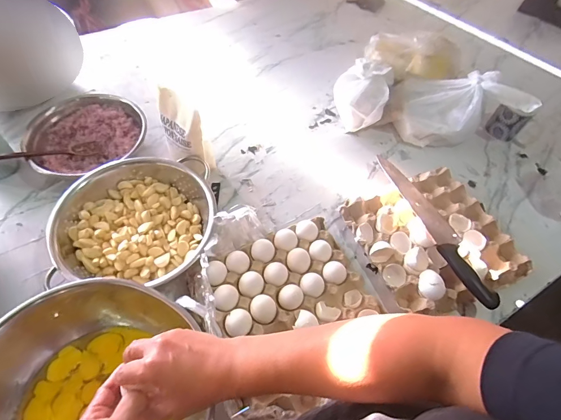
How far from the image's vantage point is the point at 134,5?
6.072ft

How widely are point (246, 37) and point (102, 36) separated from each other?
0.451m

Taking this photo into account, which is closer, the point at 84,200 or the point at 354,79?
the point at 84,200

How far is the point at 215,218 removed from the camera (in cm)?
59.1

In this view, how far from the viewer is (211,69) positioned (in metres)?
1.035

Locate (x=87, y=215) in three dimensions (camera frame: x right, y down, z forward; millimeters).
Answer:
(-352, 10, 621)

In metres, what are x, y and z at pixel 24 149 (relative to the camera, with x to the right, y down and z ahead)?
(-0.521, -0.124, 0.691)

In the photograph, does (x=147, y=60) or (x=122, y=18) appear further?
(x=122, y=18)

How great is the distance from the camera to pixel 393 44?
0.896 metres

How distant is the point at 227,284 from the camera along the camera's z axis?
0.553 metres

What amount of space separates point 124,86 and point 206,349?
0.807 m

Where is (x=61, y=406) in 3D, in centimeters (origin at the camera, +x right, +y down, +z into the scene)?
(-31.0, 28.0, 47.9)

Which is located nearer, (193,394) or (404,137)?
(193,394)

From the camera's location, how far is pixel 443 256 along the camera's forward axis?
2.051 ft

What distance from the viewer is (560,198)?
0.763m

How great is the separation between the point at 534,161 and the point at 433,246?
0.435 metres

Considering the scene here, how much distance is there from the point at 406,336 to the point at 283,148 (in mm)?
596

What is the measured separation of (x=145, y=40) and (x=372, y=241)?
0.972 m

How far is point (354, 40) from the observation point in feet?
3.580

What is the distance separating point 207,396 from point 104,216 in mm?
425

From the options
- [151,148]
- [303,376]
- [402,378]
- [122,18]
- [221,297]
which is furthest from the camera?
[122,18]

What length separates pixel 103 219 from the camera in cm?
62.3

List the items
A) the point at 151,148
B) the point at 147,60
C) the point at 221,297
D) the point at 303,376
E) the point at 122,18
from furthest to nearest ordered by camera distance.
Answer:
1. the point at 122,18
2. the point at 147,60
3. the point at 151,148
4. the point at 221,297
5. the point at 303,376
